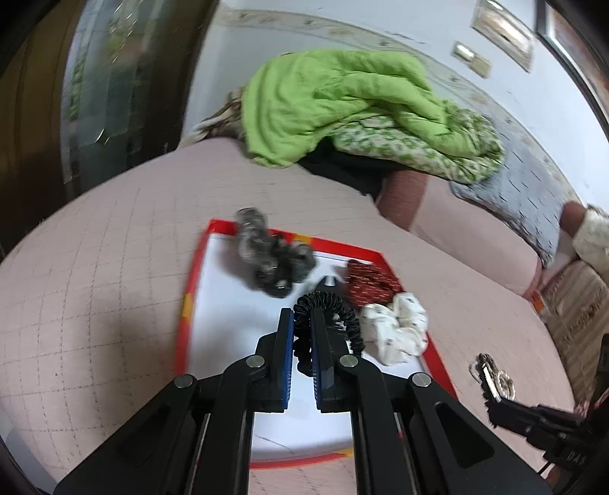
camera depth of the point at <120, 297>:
18 centimeters
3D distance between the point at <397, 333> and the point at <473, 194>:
58 centimeters
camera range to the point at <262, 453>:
12 centimeters
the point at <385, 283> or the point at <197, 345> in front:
the point at <197, 345>
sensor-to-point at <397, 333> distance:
23 centimeters
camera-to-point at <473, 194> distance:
55 centimeters
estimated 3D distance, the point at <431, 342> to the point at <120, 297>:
34 centimeters
